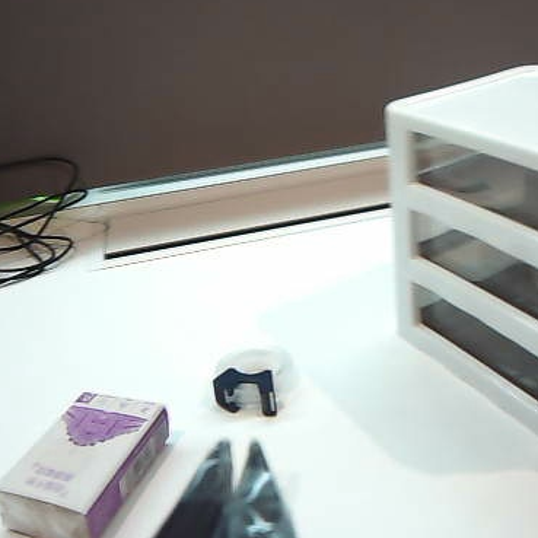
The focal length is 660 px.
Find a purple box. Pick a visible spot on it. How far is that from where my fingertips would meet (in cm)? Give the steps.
Where the fingertips would meet: pixel (237, 468), depth ≈ 9.5 cm
Purple box: pixel (82, 470), depth ≈ 31.9 cm
Ahead = object depth - fingertip depth = 31.9 - 9.5 = 22.4 cm
Right of the fingertips ≈ -9.6 cm
Down from the fingertips ≈ 9.0 cm
Total distance = sqrt(ahead^2 + right^2 + down^2) = sqrt(22.4^2 + (-9.6)^2 + 9.0^2) = 26.0 cm
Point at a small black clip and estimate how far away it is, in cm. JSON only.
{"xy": [245, 390], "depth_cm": 38.5}
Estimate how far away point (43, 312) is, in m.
0.507
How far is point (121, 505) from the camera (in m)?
0.331
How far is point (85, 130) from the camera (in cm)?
65.1
